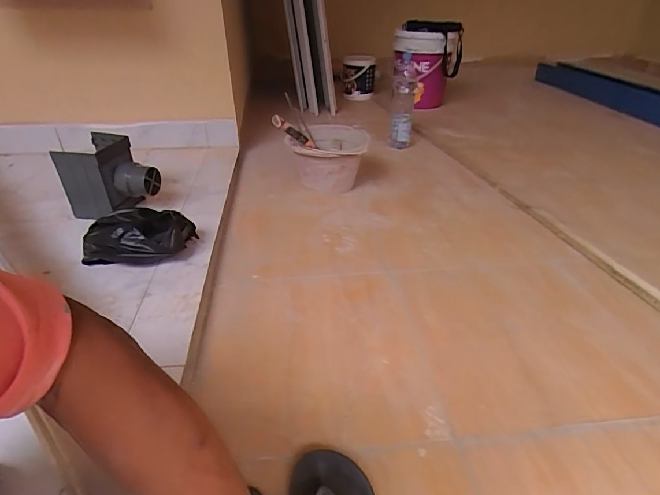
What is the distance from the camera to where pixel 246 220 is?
1052 mm

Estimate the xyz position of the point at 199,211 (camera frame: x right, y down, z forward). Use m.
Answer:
(-0.330, -0.092, 1.016)

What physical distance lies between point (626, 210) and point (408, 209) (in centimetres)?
56.2

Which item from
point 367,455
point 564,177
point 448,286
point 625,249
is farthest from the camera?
point 564,177

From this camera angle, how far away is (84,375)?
251 millimetres

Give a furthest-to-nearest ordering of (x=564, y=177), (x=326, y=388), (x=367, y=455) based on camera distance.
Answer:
(x=564, y=177) > (x=326, y=388) > (x=367, y=455)

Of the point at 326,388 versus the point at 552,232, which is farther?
the point at 552,232

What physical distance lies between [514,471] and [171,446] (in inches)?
18.53

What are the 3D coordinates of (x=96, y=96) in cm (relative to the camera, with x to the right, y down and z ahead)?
(-78.2, -50.5, 134.5)

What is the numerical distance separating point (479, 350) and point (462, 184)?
2.125 feet

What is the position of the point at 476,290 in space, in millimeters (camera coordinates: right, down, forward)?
(299, 88, 820)

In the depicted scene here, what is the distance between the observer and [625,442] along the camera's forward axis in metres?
0.560

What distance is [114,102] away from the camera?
4.507ft

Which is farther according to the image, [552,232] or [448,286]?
[552,232]

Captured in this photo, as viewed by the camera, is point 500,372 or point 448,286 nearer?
point 500,372

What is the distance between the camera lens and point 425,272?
2.855ft

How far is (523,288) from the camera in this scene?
829mm

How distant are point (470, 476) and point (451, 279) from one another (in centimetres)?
40.8

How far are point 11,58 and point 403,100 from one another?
4.128ft

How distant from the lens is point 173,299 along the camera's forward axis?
764 mm

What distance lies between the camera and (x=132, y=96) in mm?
1367

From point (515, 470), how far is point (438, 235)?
567 mm

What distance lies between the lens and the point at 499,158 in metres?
1.360
